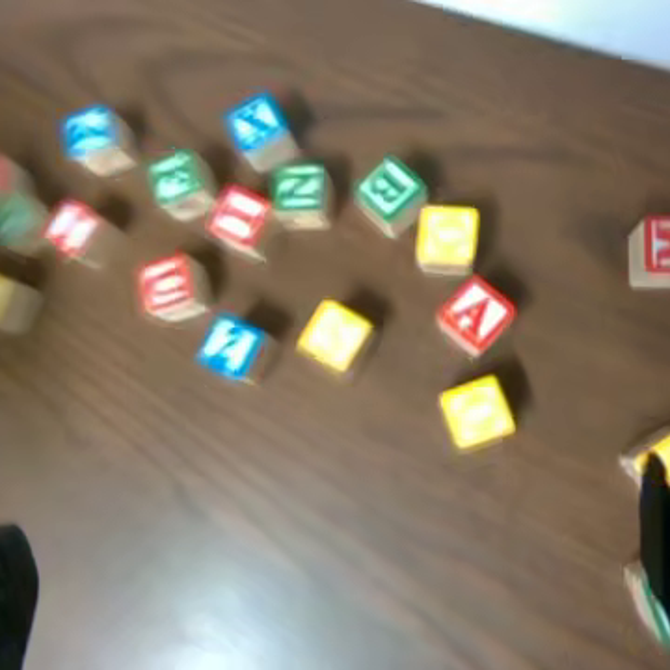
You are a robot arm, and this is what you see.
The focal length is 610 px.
How far away is the yellow block at 475,406 from the hand's fingertips?
Answer: The gap is 23.1 centimetres.
From the wrist camera, does the blue block at 235,341 show up left or right of the gripper?
Answer: left
How far in front of the end effector tip, along its axis, is the blue block at 235,341?
Answer: About 23.9 centimetres, forward only.
